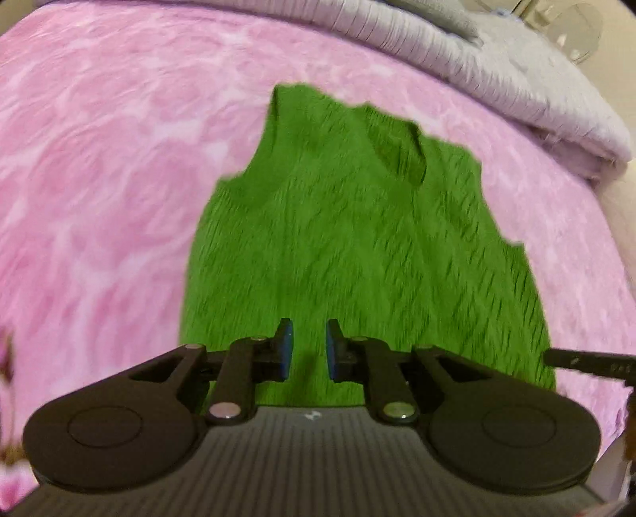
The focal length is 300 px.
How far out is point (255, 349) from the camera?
0.319 feet

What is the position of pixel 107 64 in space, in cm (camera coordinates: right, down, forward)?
(-28.4, -26.4, 26.4)

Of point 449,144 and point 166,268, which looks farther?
point 449,144

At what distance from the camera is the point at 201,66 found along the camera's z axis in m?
0.309

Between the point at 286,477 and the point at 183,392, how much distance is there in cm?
3.9

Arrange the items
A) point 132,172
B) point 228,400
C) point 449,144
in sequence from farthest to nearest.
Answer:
1. point 449,144
2. point 132,172
3. point 228,400

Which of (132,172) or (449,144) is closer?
(132,172)

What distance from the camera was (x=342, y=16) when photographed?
439mm

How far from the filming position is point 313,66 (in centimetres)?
38.2

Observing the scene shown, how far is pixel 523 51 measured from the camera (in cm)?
60.2

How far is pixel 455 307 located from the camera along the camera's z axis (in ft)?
0.808

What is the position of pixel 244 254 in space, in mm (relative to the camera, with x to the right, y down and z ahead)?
(-51, -2, 208)

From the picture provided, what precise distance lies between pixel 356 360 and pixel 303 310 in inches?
4.14

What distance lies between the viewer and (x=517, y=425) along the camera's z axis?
0.153 ft

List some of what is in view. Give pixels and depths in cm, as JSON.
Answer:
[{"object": "folded grey quilt", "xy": [517, 80], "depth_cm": 51.3}, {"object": "pink plush blanket", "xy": [119, 167], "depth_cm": 21.4}]

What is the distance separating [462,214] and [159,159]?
0.327 meters

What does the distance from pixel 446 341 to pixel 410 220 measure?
0.392ft

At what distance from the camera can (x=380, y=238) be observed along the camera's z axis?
25.6cm
